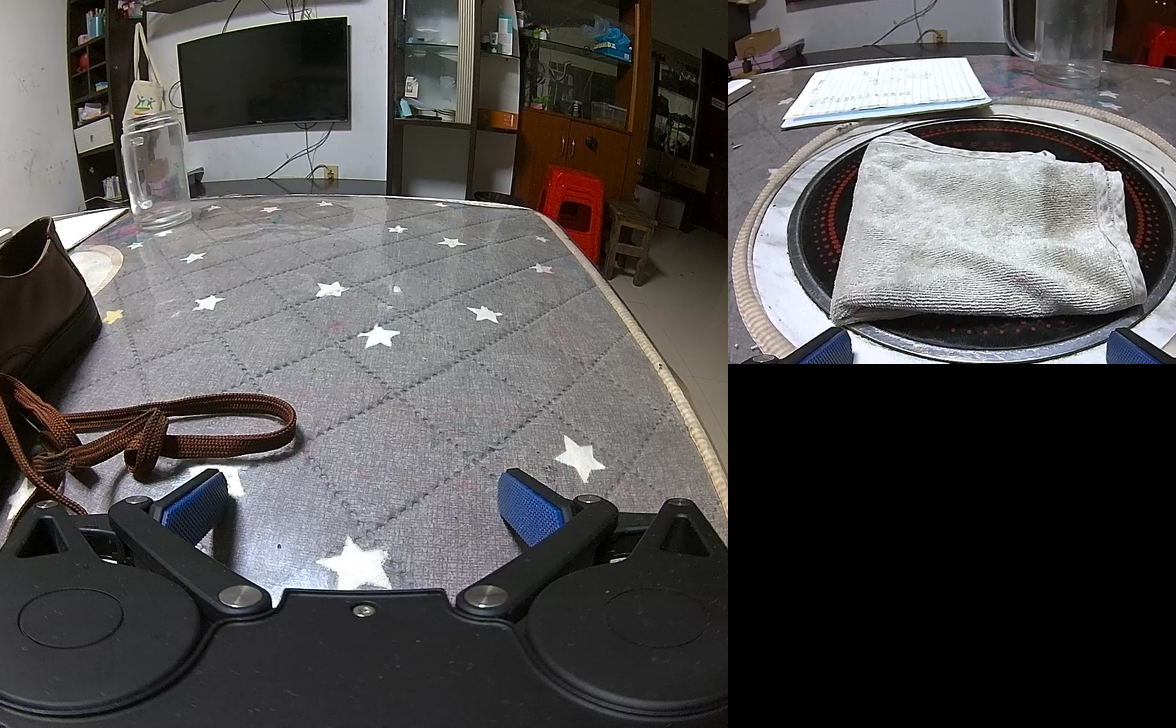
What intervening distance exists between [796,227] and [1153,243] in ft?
0.656

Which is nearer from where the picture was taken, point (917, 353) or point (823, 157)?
point (917, 353)

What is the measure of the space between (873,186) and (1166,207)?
0.177 meters

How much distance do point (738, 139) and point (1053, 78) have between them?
0.318m

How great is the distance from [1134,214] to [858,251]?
155mm

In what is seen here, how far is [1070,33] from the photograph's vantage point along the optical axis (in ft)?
1.252

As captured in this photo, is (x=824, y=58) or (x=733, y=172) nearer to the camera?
(x=733, y=172)

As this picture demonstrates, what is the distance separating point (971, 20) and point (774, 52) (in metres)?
1.136

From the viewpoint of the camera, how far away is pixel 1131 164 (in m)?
0.266

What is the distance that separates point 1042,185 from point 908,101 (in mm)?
198

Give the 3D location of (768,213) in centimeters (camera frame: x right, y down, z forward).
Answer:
(-11.3, 1.6, 22.8)

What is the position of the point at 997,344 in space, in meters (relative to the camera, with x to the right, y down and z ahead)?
(0.017, 0.063, 0.146)

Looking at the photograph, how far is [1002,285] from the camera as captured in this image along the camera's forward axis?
6.27 inches

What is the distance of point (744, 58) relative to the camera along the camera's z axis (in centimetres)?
203.2

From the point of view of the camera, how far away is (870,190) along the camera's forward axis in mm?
223

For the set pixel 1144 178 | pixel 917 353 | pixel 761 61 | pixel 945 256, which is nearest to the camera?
pixel 917 353

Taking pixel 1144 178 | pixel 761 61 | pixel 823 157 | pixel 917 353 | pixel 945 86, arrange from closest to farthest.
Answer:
pixel 917 353 → pixel 1144 178 → pixel 823 157 → pixel 945 86 → pixel 761 61

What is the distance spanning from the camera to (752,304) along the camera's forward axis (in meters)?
0.164

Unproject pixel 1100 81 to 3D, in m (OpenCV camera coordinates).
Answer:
(0.166, -0.118, 0.425)

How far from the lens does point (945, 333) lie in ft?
0.497

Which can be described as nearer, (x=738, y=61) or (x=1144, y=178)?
(x=1144, y=178)

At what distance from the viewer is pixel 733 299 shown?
6.52 inches

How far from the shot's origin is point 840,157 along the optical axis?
28.5 cm
